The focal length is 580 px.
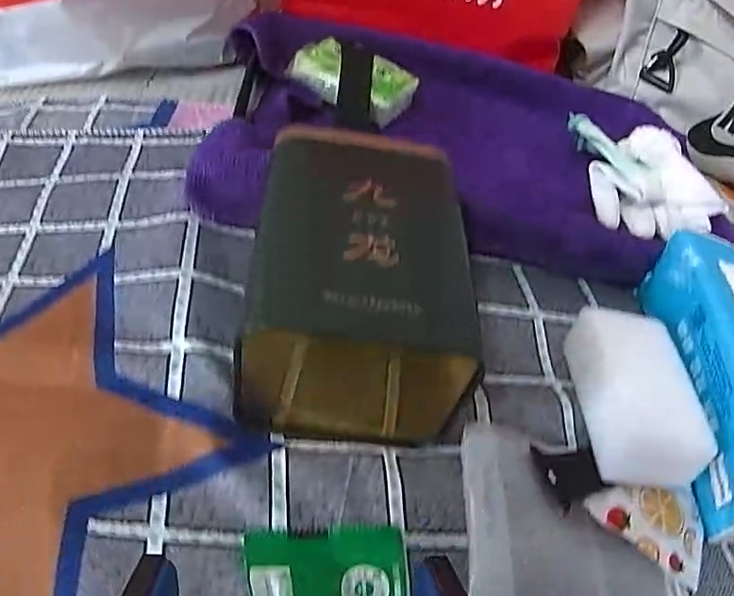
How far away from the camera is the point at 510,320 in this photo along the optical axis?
0.281 m

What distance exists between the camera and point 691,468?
8.50 inches

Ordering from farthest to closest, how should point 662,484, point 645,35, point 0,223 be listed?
point 645,35, point 0,223, point 662,484

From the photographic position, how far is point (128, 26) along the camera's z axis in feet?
1.087

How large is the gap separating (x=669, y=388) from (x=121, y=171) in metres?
0.297

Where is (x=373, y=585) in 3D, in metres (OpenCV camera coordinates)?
(0.004, 0.094, 0.175)

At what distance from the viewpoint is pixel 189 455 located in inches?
7.78

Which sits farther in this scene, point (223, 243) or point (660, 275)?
point (660, 275)

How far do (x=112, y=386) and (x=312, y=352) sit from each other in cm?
8.8

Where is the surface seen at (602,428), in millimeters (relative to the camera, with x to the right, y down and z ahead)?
(100, 50, 225)

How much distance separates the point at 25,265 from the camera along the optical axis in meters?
0.244

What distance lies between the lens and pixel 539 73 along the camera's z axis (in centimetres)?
43.9

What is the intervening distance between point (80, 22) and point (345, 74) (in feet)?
0.571

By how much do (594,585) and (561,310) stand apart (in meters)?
0.144

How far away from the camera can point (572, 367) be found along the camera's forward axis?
0.868 feet

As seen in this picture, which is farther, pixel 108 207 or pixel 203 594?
pixel 108 207

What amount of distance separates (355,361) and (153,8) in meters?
0.292

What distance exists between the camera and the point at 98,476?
7.18 inches

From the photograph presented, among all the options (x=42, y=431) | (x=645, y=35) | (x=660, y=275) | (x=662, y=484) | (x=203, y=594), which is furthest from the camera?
(x=645, y=35)

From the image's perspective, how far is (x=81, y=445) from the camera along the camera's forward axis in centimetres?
18.9

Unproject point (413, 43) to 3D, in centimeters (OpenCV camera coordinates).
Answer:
(4.0, -19.9, 42.0)

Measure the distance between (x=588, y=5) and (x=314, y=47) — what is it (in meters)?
0.269
